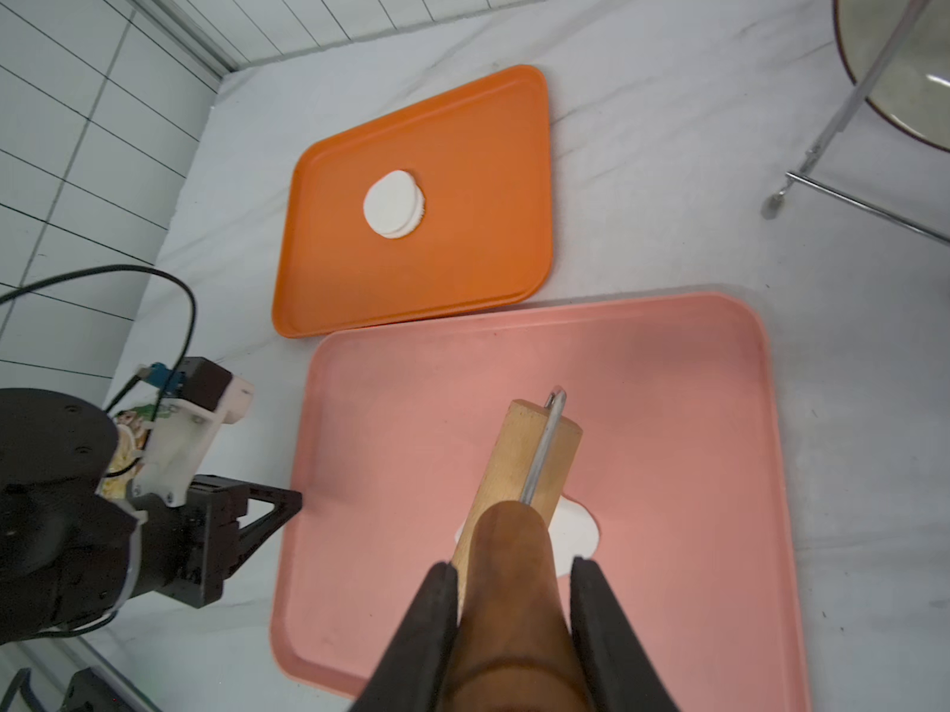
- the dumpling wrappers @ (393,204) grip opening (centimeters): 6.4
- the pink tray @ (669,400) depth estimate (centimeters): 27.1
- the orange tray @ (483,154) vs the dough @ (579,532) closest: dough
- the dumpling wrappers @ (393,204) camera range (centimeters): 39.8
